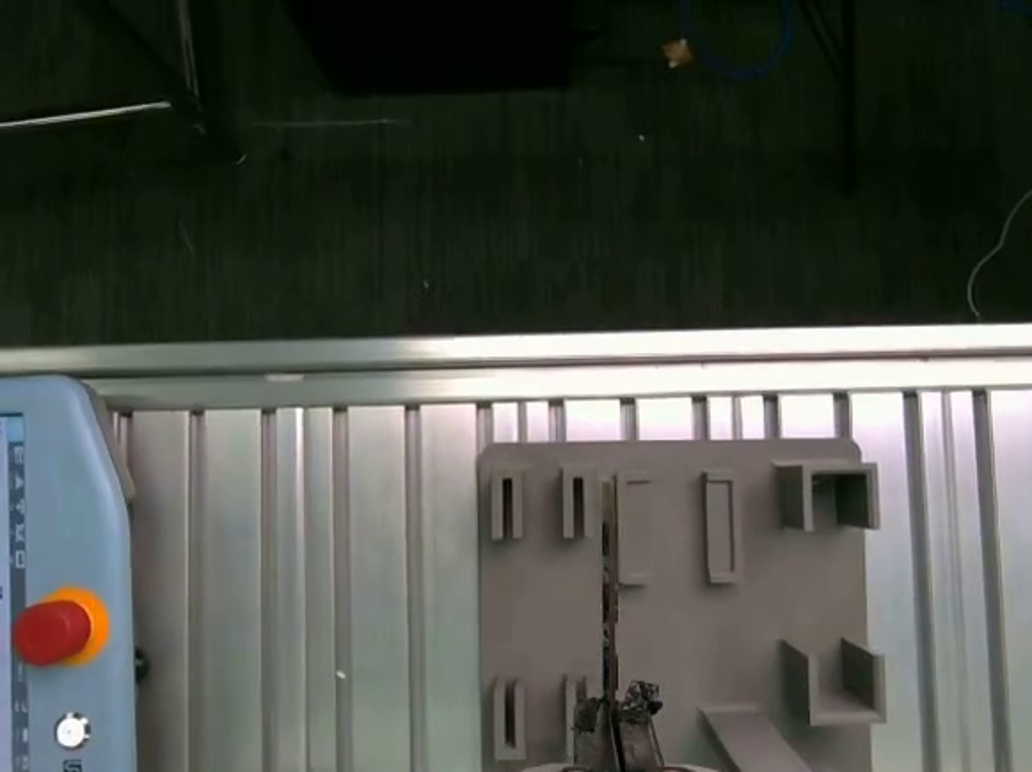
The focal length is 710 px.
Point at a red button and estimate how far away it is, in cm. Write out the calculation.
Location: (54, 629)
Edges: (52, 600), (52, 662)
Size in pixels = 662 − 600 = 62 px
Actual size ≈ 2.8 cm
Depth = focal length × actual size / size in pixels = 710 × 2.8 / 62 = 32.1 cm
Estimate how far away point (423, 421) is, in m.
0.386
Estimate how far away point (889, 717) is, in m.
0.381
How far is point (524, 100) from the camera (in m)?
1.224
